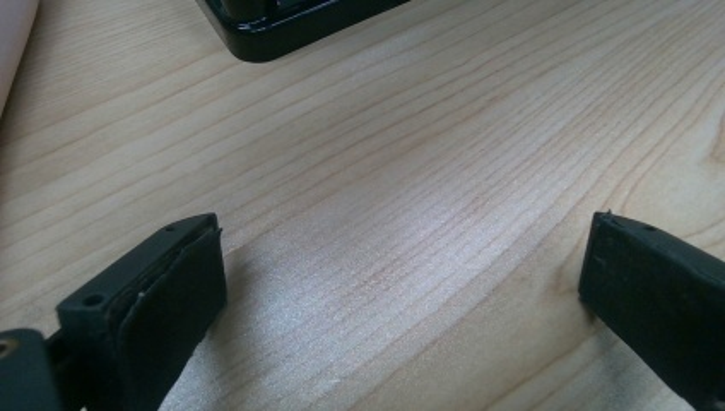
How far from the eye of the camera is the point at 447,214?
10.8 cm

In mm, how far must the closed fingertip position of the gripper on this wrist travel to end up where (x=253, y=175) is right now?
46

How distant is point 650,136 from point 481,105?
55mm

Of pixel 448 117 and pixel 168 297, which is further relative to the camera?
pixel 448 117

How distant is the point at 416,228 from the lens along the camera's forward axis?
4.16 inches

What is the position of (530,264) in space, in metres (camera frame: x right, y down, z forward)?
(0.046, 0.016, 0.101)

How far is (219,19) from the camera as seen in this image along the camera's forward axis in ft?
0.419

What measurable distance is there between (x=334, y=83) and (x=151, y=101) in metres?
0.063

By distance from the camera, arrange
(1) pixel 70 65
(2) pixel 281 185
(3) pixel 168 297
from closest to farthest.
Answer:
(3) pixel 168 297 → (2) pixel 281 185 → (1) pixel 70 65

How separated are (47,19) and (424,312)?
180mm

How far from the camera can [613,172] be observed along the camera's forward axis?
0.113m

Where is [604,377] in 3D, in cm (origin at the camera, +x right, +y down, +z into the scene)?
(5.8, 4.1, 8.8)

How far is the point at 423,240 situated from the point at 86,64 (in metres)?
0.137

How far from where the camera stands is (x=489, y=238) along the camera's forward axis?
4.10 inches

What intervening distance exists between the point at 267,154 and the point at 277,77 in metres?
0.033

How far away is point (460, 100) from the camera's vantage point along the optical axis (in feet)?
0.415

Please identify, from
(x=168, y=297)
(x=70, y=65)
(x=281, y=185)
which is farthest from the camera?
(x=70, y=65)

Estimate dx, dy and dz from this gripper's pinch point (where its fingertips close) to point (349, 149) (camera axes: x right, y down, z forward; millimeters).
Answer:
(-14, -25, 4)

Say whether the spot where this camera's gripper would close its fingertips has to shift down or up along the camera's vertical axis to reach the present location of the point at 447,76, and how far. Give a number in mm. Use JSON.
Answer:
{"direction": "up", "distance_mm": 53}

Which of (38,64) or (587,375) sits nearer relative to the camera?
(587,375)

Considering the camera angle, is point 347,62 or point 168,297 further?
point 347,62

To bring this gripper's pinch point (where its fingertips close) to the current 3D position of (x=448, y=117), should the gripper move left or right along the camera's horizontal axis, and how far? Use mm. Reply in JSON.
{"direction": "right", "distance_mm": 19}

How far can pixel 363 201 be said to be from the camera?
0.110 m

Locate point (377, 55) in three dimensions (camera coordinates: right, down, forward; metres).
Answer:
(0.005, -0.055, 0.136)

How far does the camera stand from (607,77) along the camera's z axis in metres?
0.131

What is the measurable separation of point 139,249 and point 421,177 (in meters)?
0.076

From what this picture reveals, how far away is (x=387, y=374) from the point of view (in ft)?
0.292
